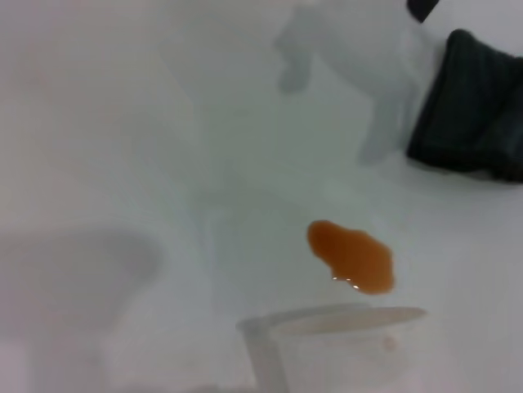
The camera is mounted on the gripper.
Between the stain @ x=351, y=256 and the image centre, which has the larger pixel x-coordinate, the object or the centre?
The object

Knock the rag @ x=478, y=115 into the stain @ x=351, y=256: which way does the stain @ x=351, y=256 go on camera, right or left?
Left

